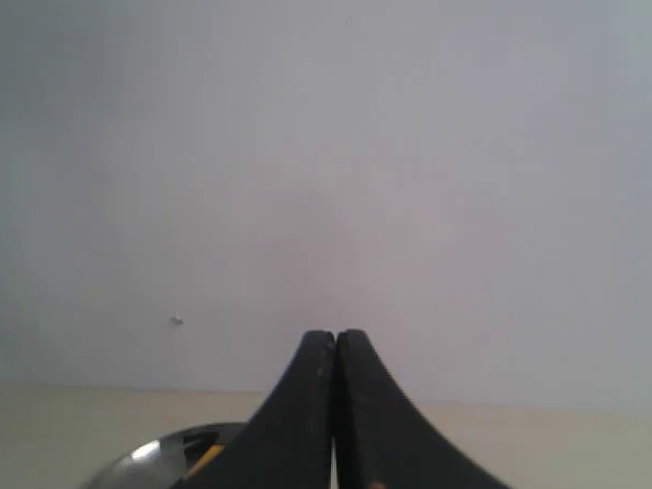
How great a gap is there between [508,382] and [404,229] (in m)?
0.245

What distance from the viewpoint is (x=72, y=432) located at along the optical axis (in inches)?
30.06

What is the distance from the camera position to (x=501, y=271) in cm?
64.9

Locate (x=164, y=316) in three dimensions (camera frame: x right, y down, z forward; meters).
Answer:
(-0.235, 0.104, 0.791)

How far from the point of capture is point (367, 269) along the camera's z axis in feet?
2.252

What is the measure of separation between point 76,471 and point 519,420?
0.552 m

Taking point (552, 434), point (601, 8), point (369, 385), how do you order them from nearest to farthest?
point (369, 385) < point (601, 8) < point (552, 434)

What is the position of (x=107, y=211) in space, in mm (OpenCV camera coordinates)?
(-301, -45, 745)

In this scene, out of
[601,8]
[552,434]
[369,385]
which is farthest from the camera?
[552,434]

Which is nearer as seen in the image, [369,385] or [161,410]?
[369,385]

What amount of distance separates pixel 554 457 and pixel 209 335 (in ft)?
1.542

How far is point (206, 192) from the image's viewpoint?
2.290 feet

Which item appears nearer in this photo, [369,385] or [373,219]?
[369,385]

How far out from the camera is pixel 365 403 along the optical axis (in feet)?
0.284

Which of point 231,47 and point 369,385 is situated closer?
point 369,385

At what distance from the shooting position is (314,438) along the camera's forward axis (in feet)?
0.253

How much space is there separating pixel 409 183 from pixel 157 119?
327 millimetres

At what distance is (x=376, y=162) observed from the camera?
0.626 meters

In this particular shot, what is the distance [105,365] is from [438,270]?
536 millimetres

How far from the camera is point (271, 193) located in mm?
676

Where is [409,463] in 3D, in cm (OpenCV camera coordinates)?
(1.1, 2.8, 7.0)

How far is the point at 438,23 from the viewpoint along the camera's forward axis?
21.85 inches

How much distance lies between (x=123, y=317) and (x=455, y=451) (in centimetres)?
80.3
